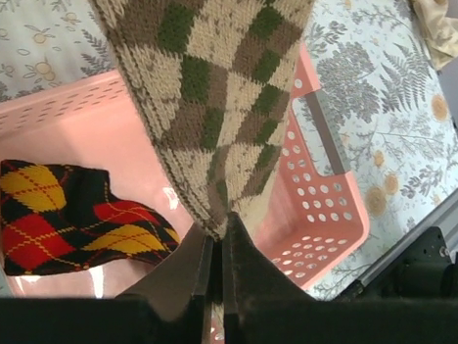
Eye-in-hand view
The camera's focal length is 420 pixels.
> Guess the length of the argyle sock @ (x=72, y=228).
It measures roughly 12.1cm.
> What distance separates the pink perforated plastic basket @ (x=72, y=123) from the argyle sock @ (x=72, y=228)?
roughly 8.9cm
